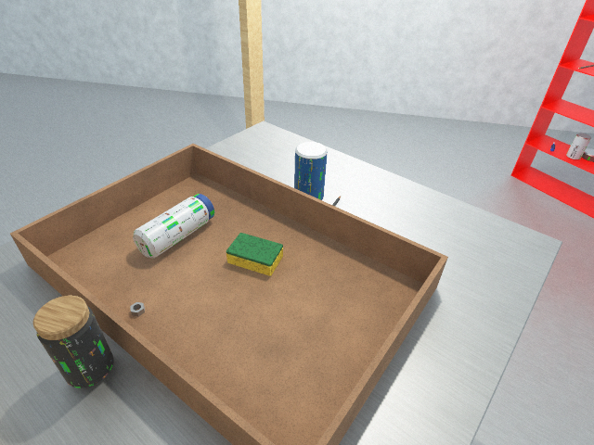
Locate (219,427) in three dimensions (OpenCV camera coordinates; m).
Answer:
(-0.094, 0.250, 0.488)

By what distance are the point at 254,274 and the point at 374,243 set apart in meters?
0.221

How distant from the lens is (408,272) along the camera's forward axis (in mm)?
706

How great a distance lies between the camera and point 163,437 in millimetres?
495

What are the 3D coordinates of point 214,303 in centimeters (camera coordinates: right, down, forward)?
(-13.4, 13.2, 65.3)

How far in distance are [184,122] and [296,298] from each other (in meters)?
2.343

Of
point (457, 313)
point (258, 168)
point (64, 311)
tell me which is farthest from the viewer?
point (258, 168)

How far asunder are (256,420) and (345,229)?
0.365 metres

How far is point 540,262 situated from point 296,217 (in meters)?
0.469

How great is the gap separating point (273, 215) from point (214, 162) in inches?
7.31

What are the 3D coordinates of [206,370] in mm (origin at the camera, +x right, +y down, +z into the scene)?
(-127, 207, 562)

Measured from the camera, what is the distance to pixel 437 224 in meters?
0.830

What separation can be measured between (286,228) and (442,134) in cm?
221.6

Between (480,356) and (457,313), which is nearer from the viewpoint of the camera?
(480,356)

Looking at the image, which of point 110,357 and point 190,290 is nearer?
point 110,357

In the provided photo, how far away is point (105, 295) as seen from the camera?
0.661 m

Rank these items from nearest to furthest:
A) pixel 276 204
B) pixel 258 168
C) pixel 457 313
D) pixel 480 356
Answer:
pixel 480 356 < pixel 457 313 < pixel 276 204 < pixel 258 168

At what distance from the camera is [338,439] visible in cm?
47.6

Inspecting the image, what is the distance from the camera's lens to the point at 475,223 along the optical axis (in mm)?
836

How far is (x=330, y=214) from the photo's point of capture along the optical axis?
2.464 ft

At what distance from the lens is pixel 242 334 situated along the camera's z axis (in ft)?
2.000

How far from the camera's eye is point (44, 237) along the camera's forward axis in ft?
2.320

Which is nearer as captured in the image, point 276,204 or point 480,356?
point 480,356
